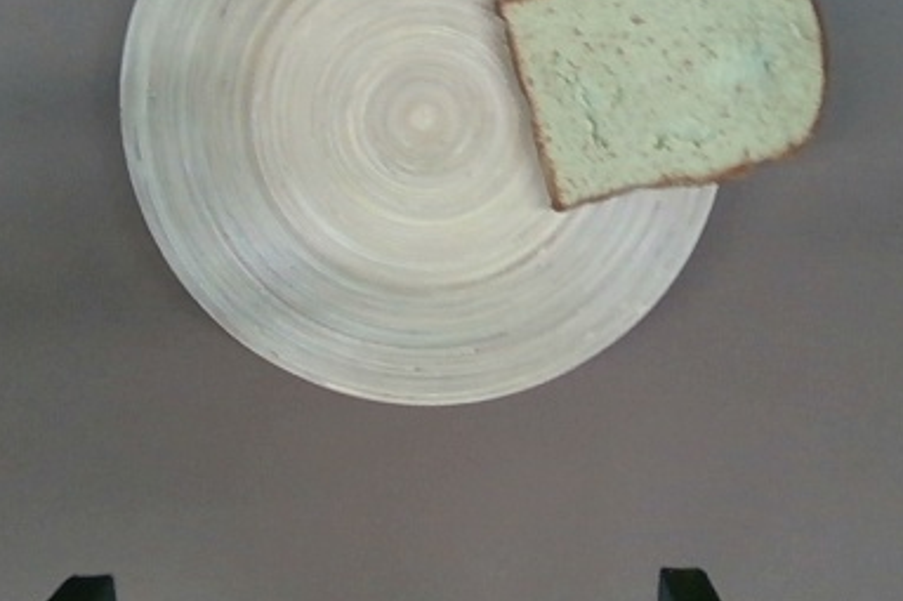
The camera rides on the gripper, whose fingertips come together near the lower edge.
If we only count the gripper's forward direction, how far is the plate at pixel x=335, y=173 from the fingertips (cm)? about 33.7 centimetres
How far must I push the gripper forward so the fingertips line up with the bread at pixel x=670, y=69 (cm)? about 27.7 centimetres
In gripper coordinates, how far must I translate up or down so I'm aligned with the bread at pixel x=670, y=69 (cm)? up 12.0 centimetres
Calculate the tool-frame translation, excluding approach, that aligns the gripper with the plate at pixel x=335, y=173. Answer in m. left 0.052 metres, then up 0.071 metres
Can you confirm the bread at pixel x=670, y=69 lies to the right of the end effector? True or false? true
